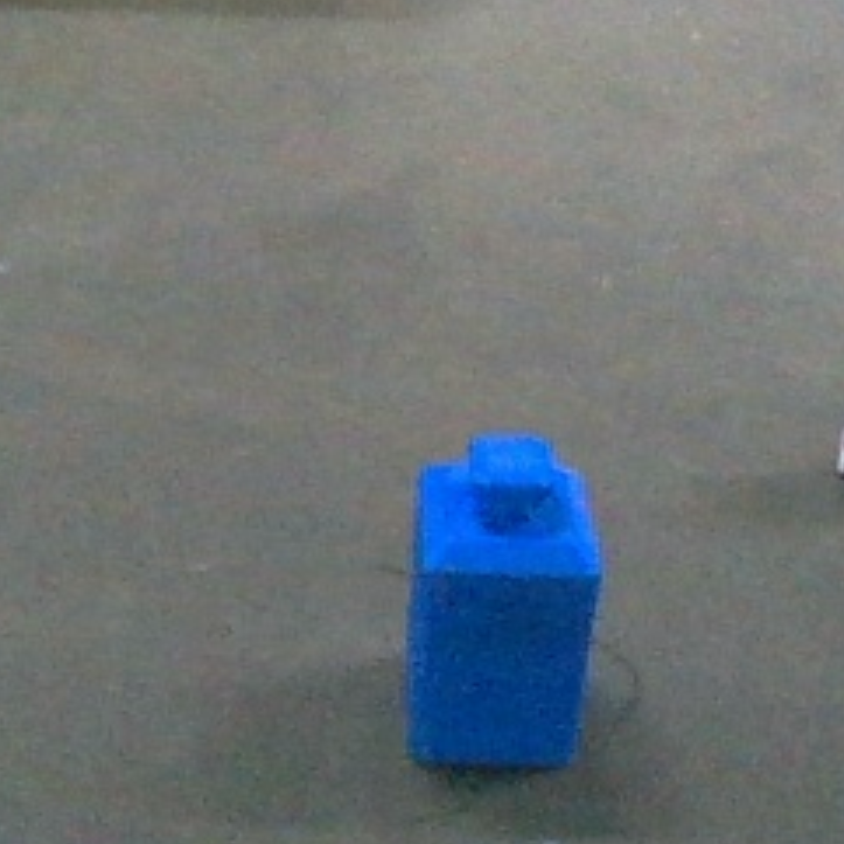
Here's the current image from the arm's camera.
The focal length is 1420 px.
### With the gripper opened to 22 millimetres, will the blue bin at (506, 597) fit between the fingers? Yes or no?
No.

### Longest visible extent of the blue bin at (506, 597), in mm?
94 millimetres.

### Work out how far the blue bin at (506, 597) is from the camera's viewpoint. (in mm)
362 millimetres.

